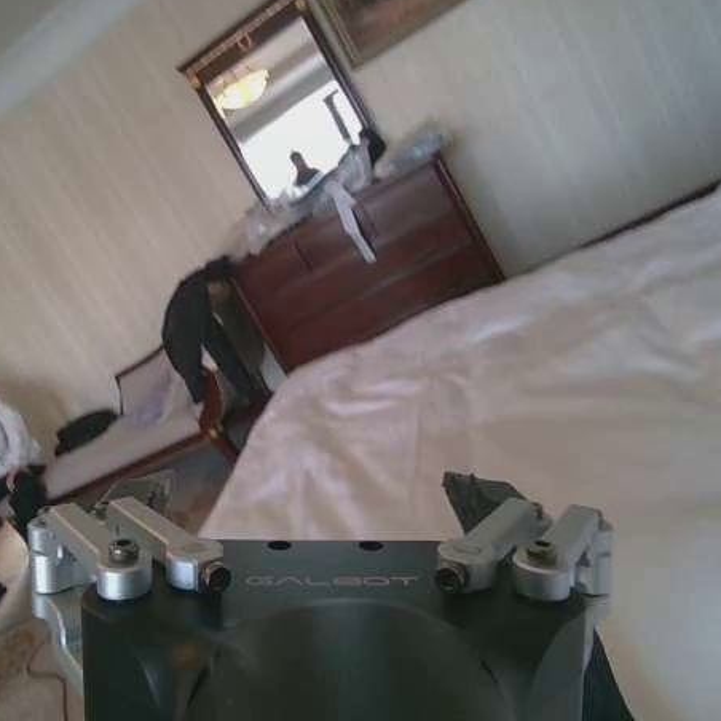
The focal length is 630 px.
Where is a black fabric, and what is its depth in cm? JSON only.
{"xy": [83, 429], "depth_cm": 396.5}
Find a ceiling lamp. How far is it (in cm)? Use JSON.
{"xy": [246, 90], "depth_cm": 321.8}
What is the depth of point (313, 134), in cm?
321.6
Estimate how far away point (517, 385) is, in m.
0.923
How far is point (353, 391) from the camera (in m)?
1.302
